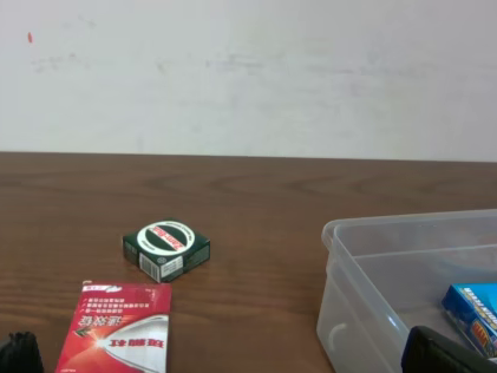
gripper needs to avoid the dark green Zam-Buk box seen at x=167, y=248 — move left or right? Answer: Right
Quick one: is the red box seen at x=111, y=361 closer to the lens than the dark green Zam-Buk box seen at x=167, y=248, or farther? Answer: Closer
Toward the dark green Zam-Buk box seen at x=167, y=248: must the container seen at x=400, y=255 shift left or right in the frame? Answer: Left
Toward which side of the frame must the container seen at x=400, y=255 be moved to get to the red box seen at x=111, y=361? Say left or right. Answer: Left
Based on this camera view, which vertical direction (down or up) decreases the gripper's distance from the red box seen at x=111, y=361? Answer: Down
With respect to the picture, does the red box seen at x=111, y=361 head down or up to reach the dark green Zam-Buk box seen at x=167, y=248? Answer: Up
